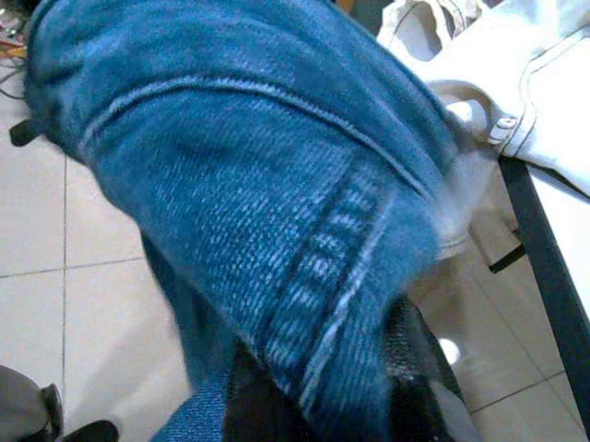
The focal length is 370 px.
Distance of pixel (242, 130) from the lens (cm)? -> 6.6 cm
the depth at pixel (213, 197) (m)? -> 0.063 m
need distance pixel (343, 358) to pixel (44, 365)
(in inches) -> 33.5 in
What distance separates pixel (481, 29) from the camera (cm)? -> 23.9 cm
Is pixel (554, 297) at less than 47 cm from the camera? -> Yes
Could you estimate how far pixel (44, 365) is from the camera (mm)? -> 711 mm
